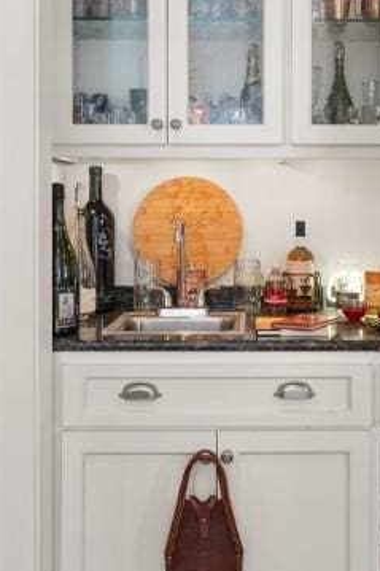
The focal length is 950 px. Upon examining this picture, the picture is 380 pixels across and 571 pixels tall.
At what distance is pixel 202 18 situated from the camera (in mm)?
2684

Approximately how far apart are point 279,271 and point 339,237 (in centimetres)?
23

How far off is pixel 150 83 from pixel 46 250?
667 millimetres

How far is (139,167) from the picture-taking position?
3013 mm

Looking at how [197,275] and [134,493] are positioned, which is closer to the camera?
[134,493]

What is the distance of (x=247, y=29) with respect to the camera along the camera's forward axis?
106 inches

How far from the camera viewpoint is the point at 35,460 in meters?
2.21

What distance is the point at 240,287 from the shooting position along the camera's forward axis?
9.75 feet

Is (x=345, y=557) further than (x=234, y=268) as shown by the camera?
No

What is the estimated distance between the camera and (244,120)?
8.81 feet

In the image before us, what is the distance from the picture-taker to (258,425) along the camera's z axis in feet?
7.70

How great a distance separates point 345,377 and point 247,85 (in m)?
0.90

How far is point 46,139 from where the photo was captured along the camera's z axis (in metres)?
2.27

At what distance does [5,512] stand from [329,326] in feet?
3.14

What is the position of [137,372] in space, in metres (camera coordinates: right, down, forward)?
(-0.13, 0.21, 2.36)

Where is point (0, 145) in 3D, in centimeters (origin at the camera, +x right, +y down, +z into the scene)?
(-42, -32, 216)

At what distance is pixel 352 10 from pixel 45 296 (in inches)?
47.2

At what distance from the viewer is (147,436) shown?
7.76 feet

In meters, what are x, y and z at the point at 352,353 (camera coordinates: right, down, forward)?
(0.40, 0.17, 2.34)

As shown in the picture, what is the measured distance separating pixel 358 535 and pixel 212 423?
0.45 m
